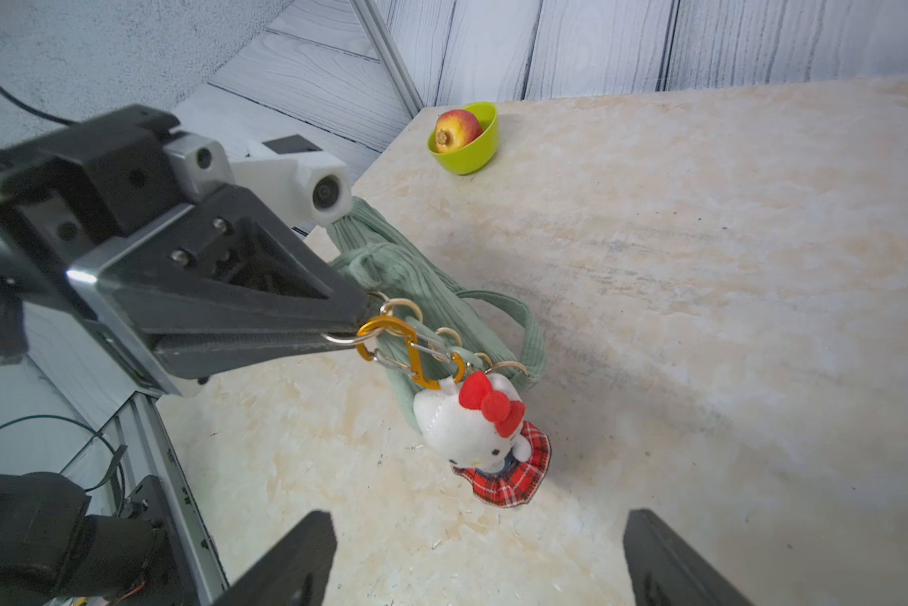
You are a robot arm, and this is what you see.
- fingertips → the bowl at pixel 464,160: 43.9 cm.
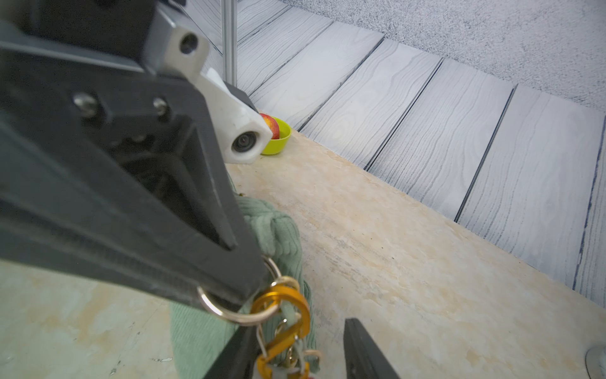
- fingertips → the bowl at pixel 276,145: 37.9 cm.
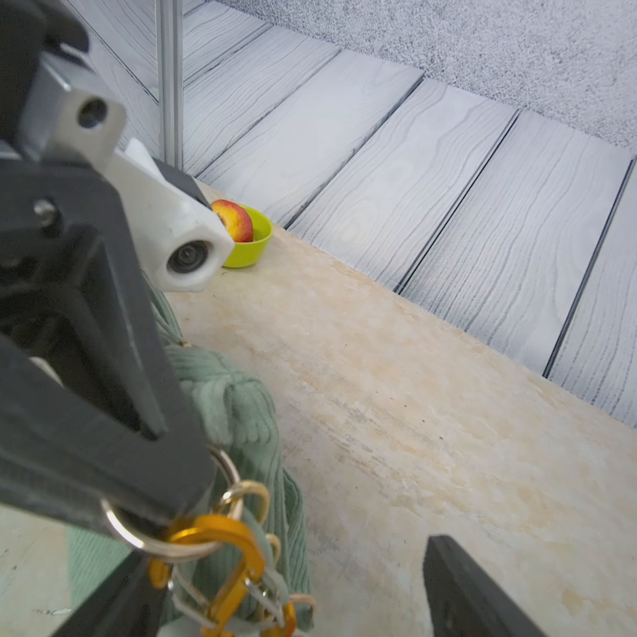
- fingertips → the bowl at pixel 246,253: 38.3 cm.
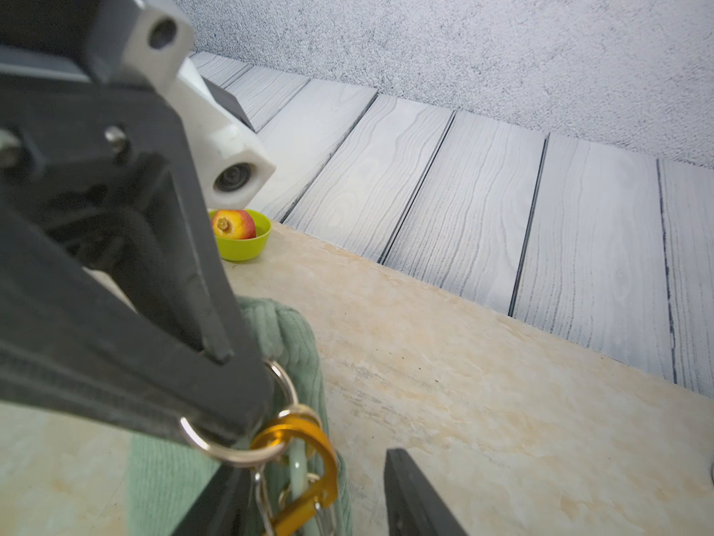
- fingertips → the fruit at pixel 231,223: 37.7 cm.
